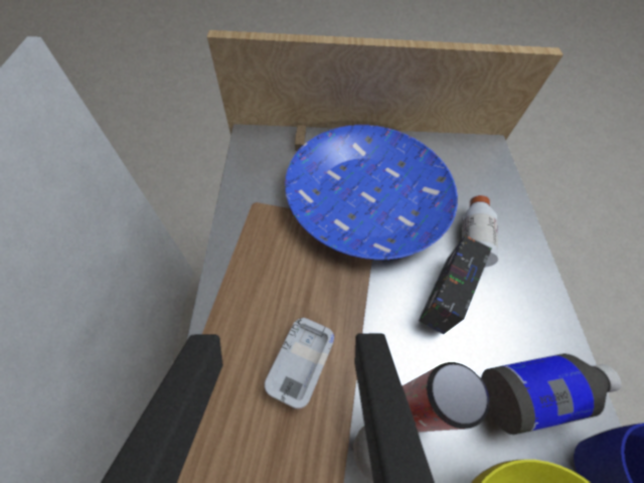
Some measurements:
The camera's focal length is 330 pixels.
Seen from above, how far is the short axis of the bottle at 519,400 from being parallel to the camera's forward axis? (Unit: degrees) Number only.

10

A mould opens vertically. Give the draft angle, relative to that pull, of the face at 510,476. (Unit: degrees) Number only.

38

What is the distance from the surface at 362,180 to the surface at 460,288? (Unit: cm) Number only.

25

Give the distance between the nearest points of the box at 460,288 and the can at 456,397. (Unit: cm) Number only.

7

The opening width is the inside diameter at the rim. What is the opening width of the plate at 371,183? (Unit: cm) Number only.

27

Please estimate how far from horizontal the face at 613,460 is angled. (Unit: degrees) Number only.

86

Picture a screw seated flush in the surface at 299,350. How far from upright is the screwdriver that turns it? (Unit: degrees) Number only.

0

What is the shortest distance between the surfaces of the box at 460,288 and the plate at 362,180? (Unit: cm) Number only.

2

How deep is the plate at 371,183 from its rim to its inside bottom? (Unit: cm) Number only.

3

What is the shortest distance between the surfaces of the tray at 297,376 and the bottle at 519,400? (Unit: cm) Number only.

18

